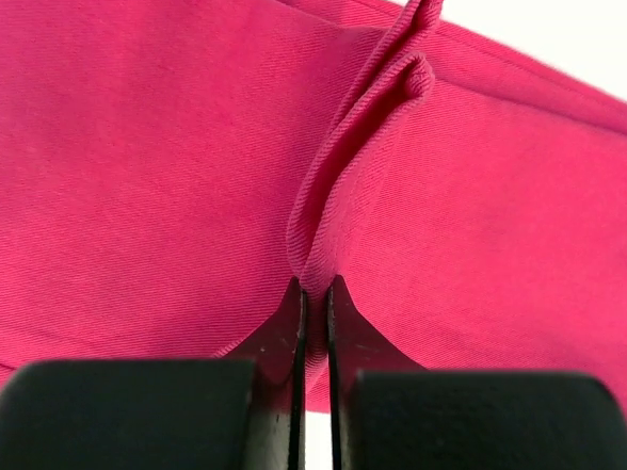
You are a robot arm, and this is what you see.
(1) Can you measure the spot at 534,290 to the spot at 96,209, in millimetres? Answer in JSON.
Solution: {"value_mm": 279}
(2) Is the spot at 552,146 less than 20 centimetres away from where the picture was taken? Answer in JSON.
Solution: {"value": false}
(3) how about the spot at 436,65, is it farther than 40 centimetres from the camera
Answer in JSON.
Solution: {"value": false}
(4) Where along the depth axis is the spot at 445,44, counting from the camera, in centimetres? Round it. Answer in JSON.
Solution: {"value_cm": 23}
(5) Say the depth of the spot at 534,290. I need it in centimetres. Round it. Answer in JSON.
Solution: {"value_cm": 28}
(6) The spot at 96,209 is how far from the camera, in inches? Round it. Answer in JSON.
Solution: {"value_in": 9}
